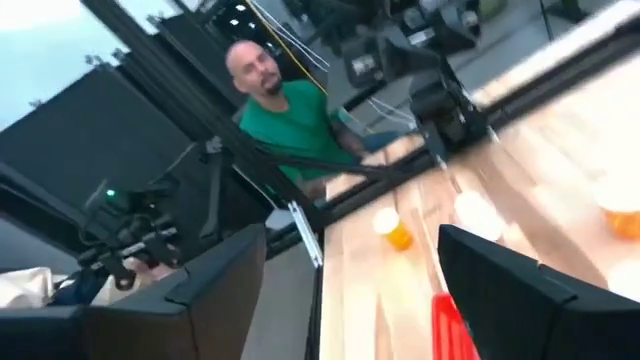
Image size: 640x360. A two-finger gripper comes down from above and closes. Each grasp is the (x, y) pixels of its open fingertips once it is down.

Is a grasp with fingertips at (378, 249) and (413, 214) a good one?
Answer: Yes

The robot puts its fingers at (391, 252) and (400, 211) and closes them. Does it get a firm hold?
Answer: Yes

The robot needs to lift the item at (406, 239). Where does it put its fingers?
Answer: [[380, 242], [409, 219]]

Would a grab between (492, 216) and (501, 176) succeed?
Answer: No

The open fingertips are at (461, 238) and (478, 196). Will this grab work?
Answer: Yes

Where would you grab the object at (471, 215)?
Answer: [[458, 227], [497, 206]]

